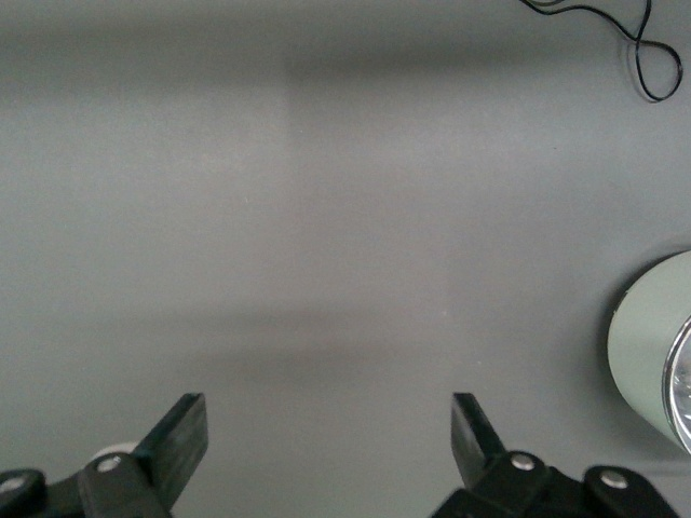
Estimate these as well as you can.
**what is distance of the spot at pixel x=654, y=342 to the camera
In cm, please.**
44.7

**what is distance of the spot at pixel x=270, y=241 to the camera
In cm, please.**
56.7

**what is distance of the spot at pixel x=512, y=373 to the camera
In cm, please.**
56.8

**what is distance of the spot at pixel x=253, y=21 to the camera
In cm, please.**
52.5

